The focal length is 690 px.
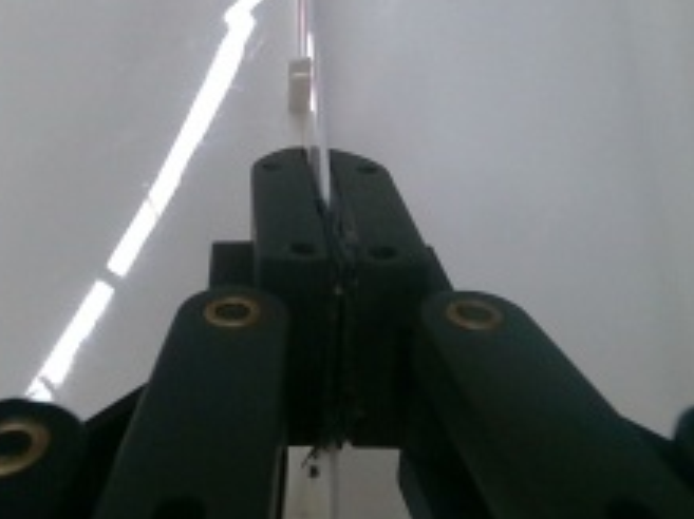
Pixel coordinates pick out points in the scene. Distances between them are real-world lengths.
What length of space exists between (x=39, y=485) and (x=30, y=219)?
131mm

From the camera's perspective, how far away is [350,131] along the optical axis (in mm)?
180

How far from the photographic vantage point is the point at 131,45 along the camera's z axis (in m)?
0.181

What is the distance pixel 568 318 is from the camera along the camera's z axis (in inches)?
6.83

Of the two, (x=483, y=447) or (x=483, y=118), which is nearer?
(x=483, y=447)

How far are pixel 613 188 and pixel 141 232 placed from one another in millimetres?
120

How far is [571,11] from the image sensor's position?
0.190 m

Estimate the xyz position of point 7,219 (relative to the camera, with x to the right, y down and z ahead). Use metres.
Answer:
(-0.088, -0.010, 0.170)

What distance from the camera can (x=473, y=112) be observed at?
0.599 ft

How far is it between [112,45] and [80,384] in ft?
0.300

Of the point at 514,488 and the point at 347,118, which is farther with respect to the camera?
the point at 347,118

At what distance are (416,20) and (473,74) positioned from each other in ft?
0.071

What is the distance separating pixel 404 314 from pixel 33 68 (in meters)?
0.142

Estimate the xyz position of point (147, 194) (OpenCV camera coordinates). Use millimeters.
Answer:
(-52, -17, 174)

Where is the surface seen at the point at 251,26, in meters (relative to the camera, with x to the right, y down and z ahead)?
(-0.026, -0.064, 0.184)

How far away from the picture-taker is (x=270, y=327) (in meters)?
0.077

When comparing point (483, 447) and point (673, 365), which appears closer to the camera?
point (483, 447)

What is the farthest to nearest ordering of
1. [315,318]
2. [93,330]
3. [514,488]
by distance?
1. [93,330]
2. [315,318]
3. [514,488]

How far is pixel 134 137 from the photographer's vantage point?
0.177m

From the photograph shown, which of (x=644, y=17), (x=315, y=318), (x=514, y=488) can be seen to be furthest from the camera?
(x=644, y=17)

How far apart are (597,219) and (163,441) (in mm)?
145

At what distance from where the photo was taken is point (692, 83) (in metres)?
0.187

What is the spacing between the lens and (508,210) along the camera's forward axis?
0.178 meters
